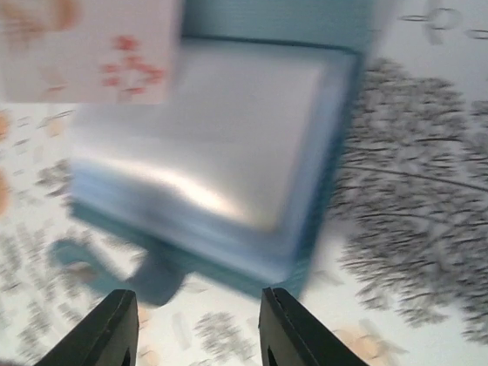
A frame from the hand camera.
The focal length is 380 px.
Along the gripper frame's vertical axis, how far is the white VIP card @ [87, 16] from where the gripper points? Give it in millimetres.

67 millimetres up

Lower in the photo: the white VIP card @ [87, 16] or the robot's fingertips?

the robot's fingertips

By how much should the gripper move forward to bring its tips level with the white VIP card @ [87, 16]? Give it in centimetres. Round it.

4 centimetres

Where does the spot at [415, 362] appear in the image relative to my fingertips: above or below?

below

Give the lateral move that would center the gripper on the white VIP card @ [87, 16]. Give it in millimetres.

33 millimetres to the left

